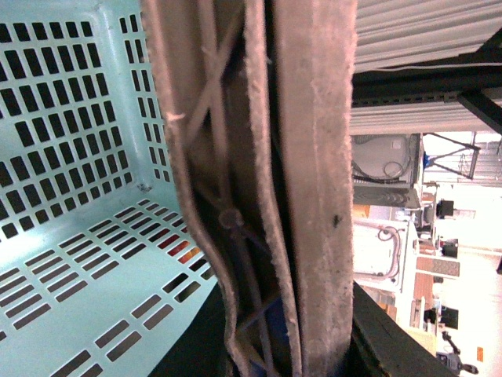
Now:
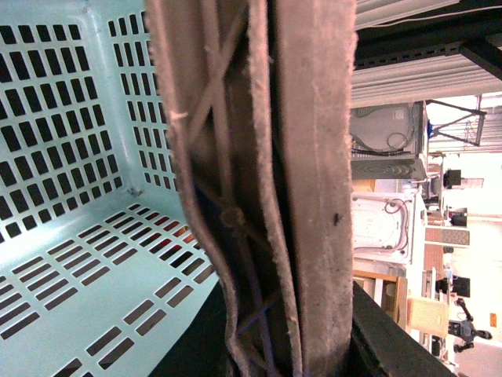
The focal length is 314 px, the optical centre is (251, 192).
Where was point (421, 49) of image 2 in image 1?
[421, 95]
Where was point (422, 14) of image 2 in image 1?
[423, 63]
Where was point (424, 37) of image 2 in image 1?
[425, 84]
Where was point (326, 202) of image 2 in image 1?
moved
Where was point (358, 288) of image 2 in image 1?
on the gripper
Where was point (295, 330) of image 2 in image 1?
moved
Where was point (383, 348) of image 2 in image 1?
on the gripper
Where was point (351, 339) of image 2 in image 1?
on the gripper
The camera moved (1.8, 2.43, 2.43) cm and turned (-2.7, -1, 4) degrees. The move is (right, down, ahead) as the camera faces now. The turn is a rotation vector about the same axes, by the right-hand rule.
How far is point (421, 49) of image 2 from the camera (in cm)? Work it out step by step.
Match in image 1: (421, 95)
Lens distortion: small
Without the rotation = (421, 95) rotated by (2.7, 1, -4) degrees = (423, 65)
Parallax in y = 65 − 49 = 16 px
Pixels from centre = 65 − 192 = -127 px
Depth = (focal length × move down − pixels from centre × move ahead) ÷ parallax = (314 × 2.43 − (-127) × 2.43) ÷ 16 = (763.02 − (-308.61)) ÷ 16 = 1071.63 ÷ 16 = 67.0 cm
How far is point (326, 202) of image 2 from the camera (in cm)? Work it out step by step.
Match in image 1: it moved, so can't triangulate
Depth by eye ≈ 7.1 cm
